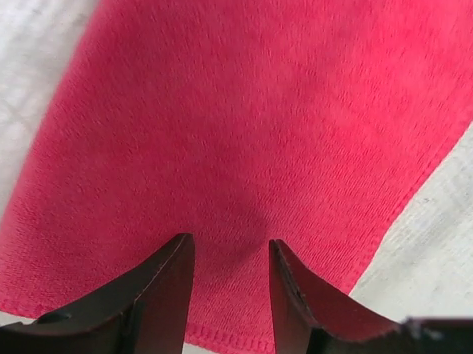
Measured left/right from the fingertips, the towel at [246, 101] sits 0.2 inches right.
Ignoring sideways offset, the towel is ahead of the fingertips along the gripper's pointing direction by 1.3 inches.
